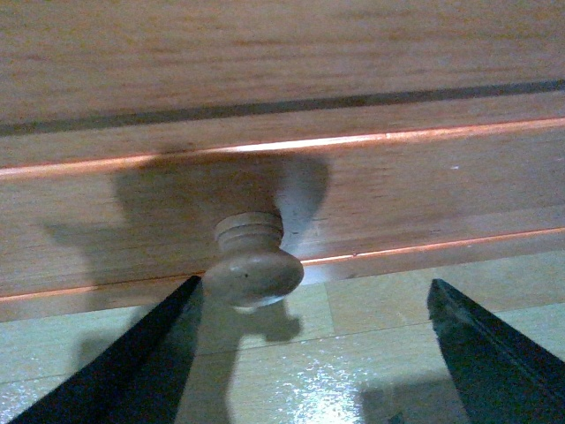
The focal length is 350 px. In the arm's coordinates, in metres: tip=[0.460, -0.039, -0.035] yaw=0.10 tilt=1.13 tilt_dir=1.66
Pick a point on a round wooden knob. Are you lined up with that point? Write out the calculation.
Round wooden knob: at (254, 265)
Going straight down, the gripper lands at: (279, 412)
Gap right in the image ≈ -0.017 m
Gap up in the image ≈ -0.004 m
Image right, in the arm's axes = (cos(yaw), sin(yaw)) = (cos(0.10), sin(0.10)) = (0.995, 0.100)
Image up, in the arm's axes = (-sin(yaw), cos(yaw)) = (-0.100, 0.995)
Move = gap right * image right + gap up * image up = -0.017 * (0.995, 0.100) + (-0.004) * (-0.100, 0.995) = (-0.017, -0.006) m
Goal = tip + move = (0.460, -0.039) + (-0.017, -0.006) = (0.443, -0.045) m
Length of the move = sqrt((-0.017)^2 + (-0.006)^2) = 0.018 m
Lined up (within 0.02 m)? 0.018 < 0.02, so yes
